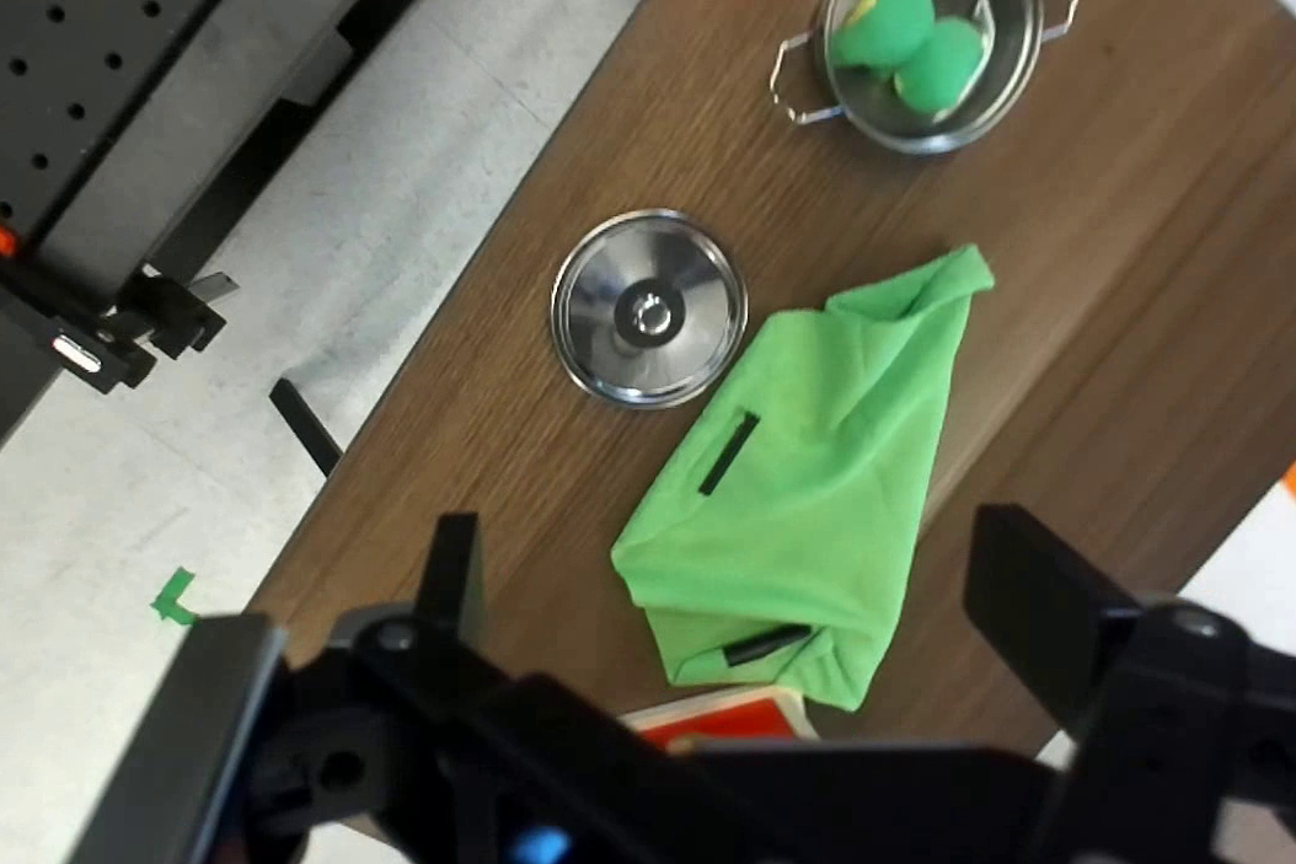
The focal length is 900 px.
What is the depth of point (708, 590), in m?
0.488
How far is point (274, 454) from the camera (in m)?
1.118
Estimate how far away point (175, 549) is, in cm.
114.9
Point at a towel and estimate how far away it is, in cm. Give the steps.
Location: (765, 545)
Edge pixels: (727, 682), (836, 295)
Size in the image = sqrt((836 - 727)^2 + (682 - 295)^2) = 402 px
Physical size: about 22.5 cm
Distance = focal length * physical size / size in the image = 900 * 22.5 / 402 = 50.4 cm
